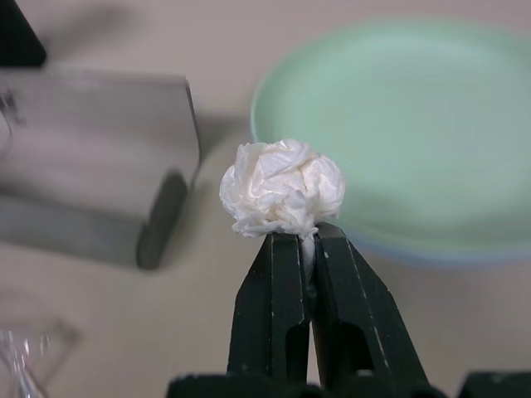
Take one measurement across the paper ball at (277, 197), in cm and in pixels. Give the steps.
True size ≈ 3.3 cm
Edges: (227, 171), (323, 222)
Apparent size = √((323 - 227)² + (222 - 171)²) = 109 px
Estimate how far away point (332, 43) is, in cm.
21.4
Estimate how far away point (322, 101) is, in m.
0.207
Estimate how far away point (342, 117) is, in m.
0.201
